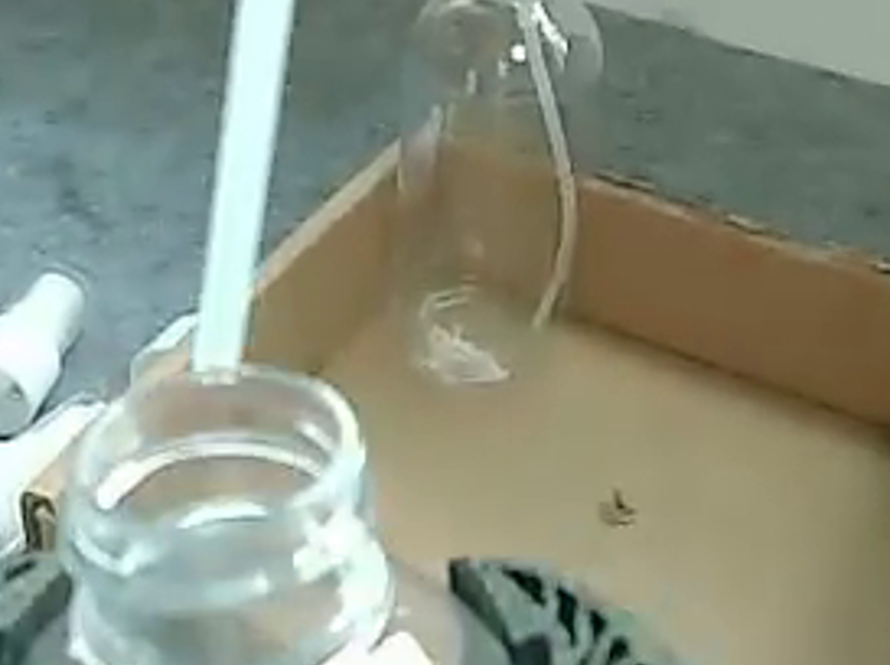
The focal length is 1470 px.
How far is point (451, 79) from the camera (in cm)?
30.7
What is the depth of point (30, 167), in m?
0.420
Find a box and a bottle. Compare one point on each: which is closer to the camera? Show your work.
Box: at (767, 438), depth ≈ 33.5 cm
Bottle: at (506, 57), depth ≈ 30.0 cm
Compare the depths: 30.0 < 33.5
Closer: bottle
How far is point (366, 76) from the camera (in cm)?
46.4
